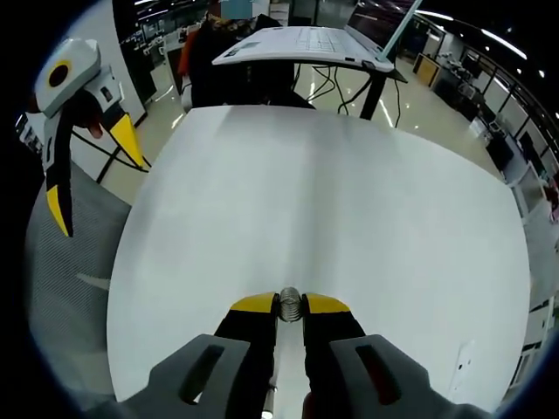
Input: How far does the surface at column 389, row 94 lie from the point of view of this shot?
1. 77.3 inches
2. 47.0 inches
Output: 1.
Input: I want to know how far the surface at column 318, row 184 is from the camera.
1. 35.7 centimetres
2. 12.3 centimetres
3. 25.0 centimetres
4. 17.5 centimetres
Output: 3.
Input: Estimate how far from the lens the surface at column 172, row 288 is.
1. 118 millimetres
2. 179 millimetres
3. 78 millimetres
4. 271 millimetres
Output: 2.
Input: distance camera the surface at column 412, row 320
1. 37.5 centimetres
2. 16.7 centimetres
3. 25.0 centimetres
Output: 2.
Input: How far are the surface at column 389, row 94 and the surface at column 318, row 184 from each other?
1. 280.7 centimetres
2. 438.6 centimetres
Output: 1.
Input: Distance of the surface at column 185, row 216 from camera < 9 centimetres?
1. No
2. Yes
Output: 1.
